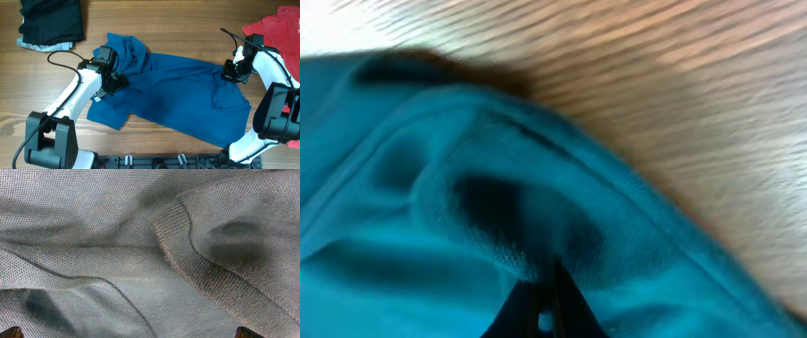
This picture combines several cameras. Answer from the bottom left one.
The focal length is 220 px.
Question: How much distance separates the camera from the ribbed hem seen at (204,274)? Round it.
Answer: It's 12 cm away.

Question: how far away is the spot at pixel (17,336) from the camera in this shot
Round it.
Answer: Around 8 cm.

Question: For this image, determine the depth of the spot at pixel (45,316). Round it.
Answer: That's 13 cm.

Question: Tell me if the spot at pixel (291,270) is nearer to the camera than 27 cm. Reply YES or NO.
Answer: YES.

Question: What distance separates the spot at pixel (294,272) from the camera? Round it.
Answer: Depth: 12 cm.

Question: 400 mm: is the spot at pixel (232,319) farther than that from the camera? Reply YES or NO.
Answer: NO.

